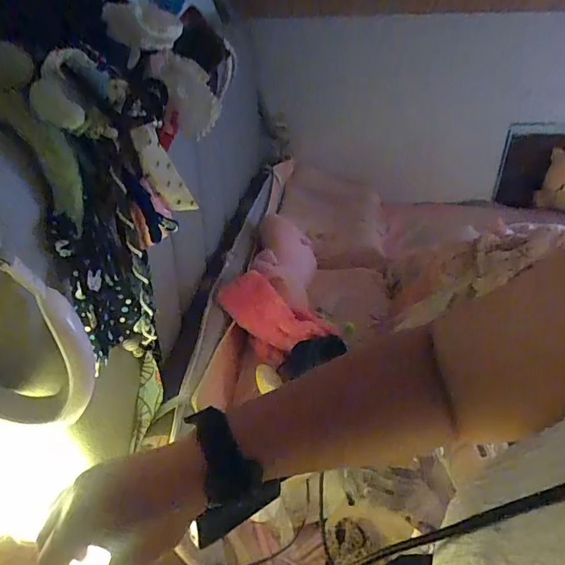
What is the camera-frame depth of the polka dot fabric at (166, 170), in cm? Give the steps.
Edges: (135, 127), (183, 211)
Actual size across the view ≈ 10.6 cm
Size in pixels = √((183 - 135)² + (211 - 127)²) = 97 px
Focal length ≈ 450 px
Depth = focal length · actual size / size in pixels = 450 · 10.6 / 97 = 49.2 cm
